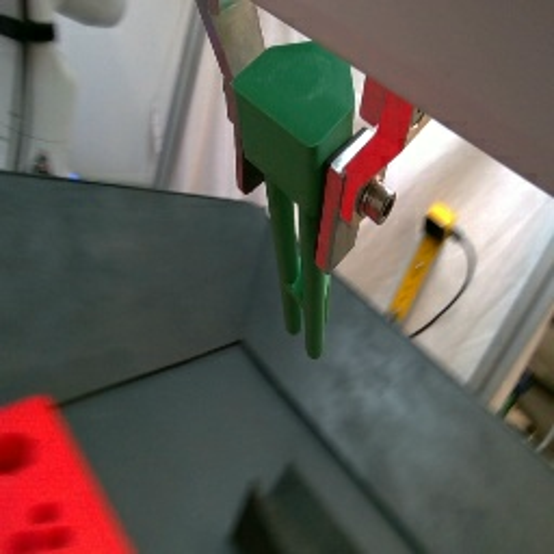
Q: Tell me how far it is between pixel column 371, row 286 and pixel column 323, row 399. Give it in centimetres.
A: Looks like 23.9 cm.
Q: Where along the depth axis is pixel column 407, row 187, counting from the camera? Give it in centimetres.
A: Its depth is about 66.8 cm.
Q: Between pixel column 371, row 286 and pixel column 109, row 83, what's closest to the camera?
A: Pixel column 371, row 286 is in front.
Q: What is the distance between the camera and pixel column 323, row 399? Give it in centimetres.
A: It's roughly 57.8 cm from the lens.
Q: Could you estimate how far pixel column 522, row 526 is from the camera? Give it in centimetres.
A: About 47.0 cm from the camera.
Q: From the camera, how far is pixel column 210, row 230? Give it in centimetres.
A: Around 61.7 cm.
Q: What is the distance between pixel column 210, row 230 and pixel column 407, row 187, measured point to point? Give it in centimetres.
A: About 38.9 cm apart.
Q: How far is it from pixel column 487, row 490 over to pixel column 522, row 526? Give it in centimetres.
A: Somewhere around 4.8 cm.
